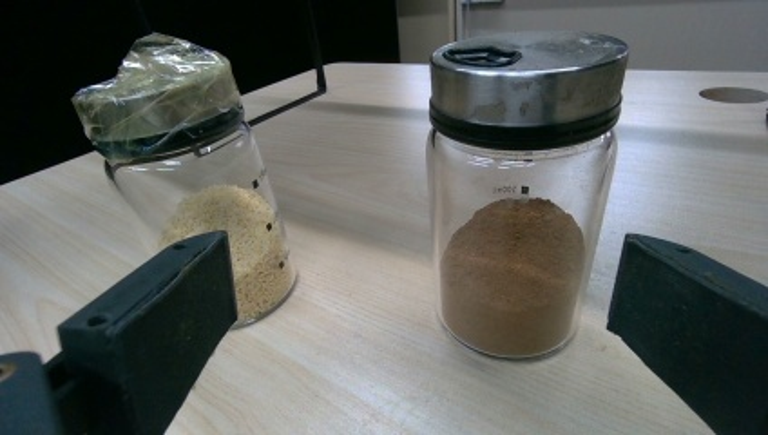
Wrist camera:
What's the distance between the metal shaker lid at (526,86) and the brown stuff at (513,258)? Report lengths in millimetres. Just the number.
53

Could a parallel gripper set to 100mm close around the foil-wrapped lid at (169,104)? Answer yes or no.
Yes.

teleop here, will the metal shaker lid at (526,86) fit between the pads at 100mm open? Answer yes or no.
Yes.

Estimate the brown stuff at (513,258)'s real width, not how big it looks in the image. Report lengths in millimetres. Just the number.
48

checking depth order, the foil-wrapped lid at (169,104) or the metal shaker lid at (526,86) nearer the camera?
metal shaker lid

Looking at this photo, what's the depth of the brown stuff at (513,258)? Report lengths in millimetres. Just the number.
124

